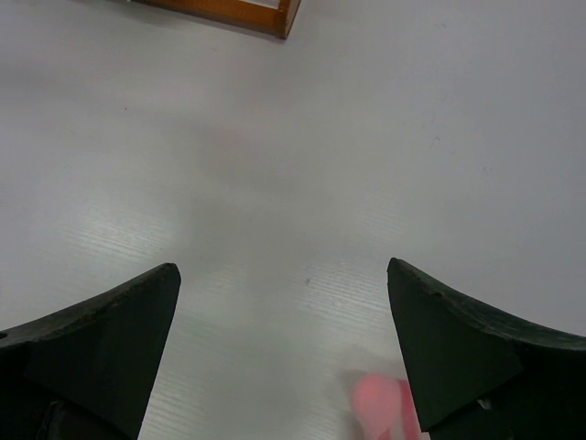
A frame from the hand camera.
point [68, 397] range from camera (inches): 3.0
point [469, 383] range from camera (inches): 3.1
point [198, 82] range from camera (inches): 15.1
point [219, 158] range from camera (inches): 14.2
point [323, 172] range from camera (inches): 14.1
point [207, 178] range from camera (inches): 13.9
